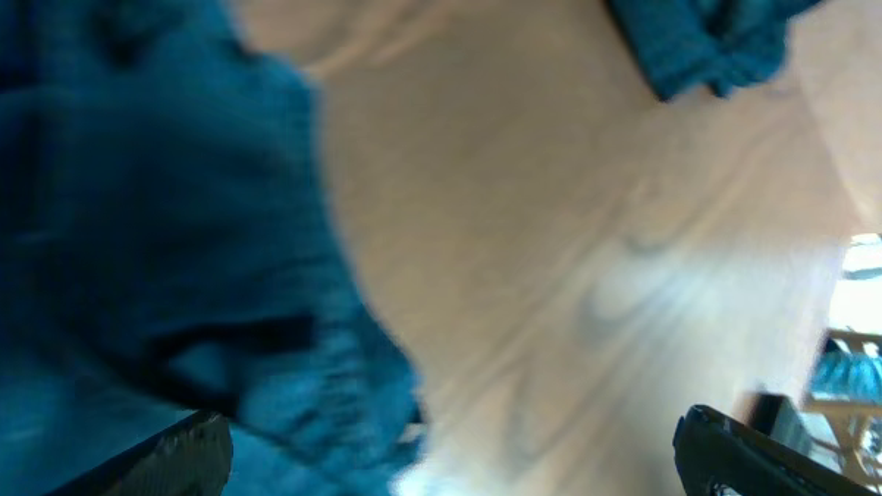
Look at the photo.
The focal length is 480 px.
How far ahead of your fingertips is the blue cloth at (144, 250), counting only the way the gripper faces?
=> About 0.07 m.
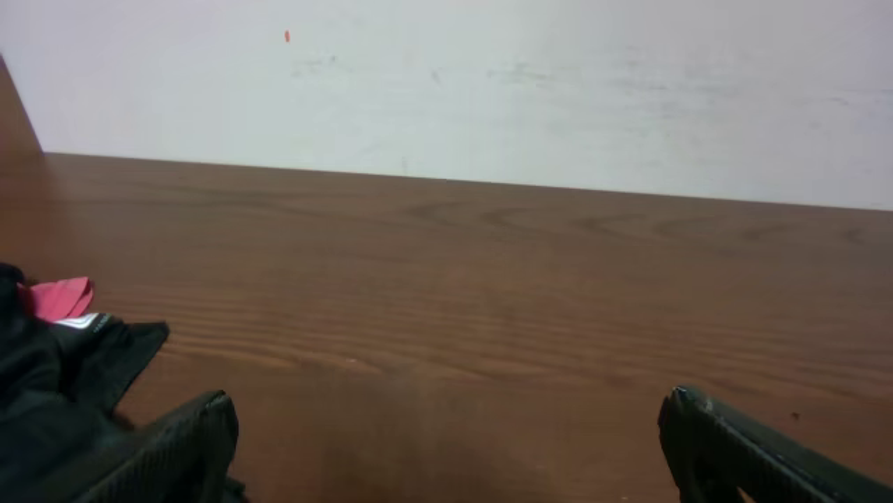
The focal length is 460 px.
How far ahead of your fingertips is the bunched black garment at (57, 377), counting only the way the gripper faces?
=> About 0.14 m.
